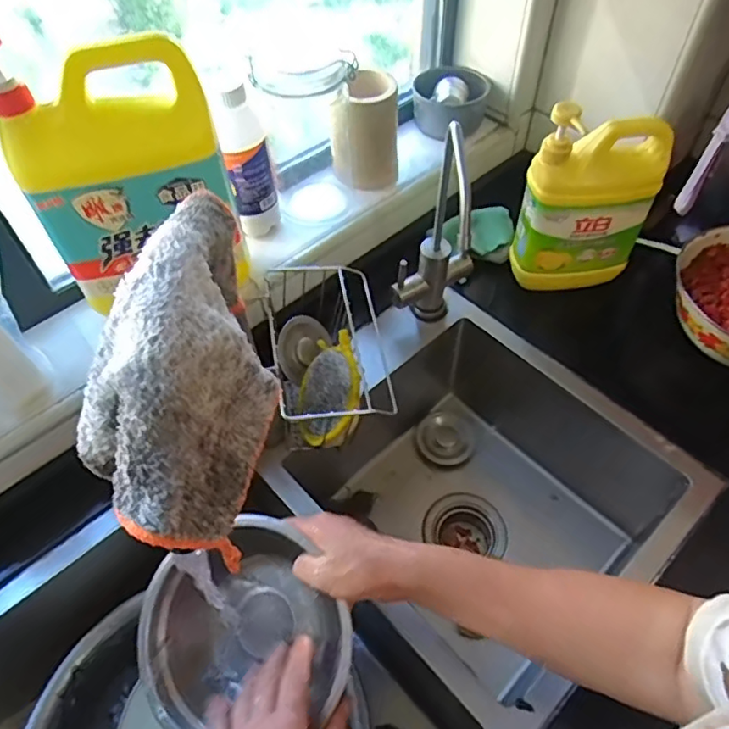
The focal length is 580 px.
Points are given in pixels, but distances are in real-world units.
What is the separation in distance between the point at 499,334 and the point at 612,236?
0.175 m

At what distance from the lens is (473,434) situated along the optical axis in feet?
2.740

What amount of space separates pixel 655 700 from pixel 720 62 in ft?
2.409

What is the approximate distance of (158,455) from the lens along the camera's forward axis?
293mm

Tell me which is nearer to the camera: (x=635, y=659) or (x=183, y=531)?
(x=183, y=531)

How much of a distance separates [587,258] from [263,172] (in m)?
0.404

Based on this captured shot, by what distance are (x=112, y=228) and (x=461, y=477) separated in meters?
0.547

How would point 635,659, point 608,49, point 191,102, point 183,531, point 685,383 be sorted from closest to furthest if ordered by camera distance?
1. point 183,531
2. point 635,659
3. point 191,102
4. point 608,49
5. point 685,383

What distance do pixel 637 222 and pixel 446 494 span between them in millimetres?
427

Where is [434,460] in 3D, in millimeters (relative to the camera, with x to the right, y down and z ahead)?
(100, 137, 821)

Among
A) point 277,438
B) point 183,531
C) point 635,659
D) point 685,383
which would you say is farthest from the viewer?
point 685,383

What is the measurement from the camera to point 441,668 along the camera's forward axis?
51.5 centimetres

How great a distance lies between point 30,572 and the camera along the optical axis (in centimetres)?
58.2

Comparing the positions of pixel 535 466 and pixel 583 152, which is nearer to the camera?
pixel 583 152

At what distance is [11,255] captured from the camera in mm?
558

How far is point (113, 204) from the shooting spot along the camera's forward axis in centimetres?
51.6

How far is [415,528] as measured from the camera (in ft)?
2.658

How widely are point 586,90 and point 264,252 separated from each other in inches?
19.85

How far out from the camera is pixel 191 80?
0.484m

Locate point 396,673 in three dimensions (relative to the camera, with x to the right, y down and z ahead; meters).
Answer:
(0.037, 0.362, 0.684)

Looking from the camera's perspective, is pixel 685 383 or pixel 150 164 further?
pixel 685 383

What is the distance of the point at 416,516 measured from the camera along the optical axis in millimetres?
812

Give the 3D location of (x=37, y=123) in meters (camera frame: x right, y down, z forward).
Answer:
(-0.265, -0.196, 0.463)
